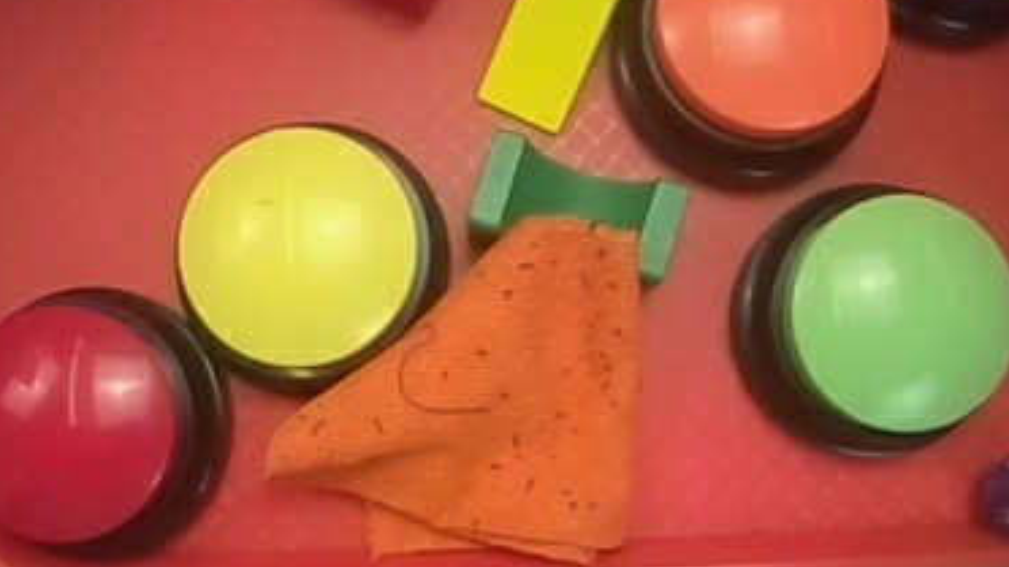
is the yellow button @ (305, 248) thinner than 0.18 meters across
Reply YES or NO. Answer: YES
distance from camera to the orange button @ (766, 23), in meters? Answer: around 0.258 meters
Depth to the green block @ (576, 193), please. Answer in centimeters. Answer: around 27.4 centimeters
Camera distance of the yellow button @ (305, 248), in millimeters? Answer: around 257 millimeters
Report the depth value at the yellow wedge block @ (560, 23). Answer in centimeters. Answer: around 27.8 centimeters
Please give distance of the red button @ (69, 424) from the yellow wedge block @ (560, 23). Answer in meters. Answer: around 0.193 meters
